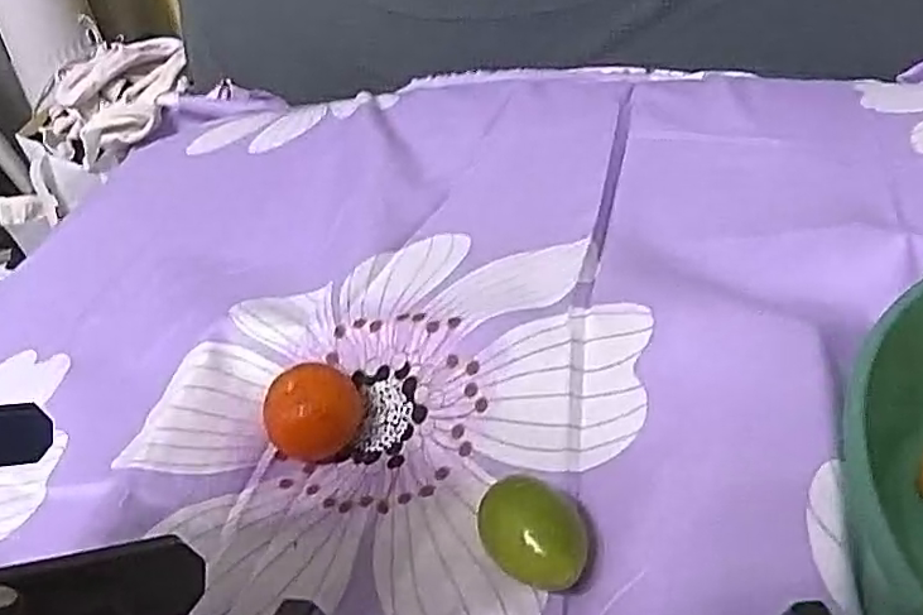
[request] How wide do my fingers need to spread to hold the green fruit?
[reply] Around 43 mm
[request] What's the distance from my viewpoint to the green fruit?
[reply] Around 249 mm
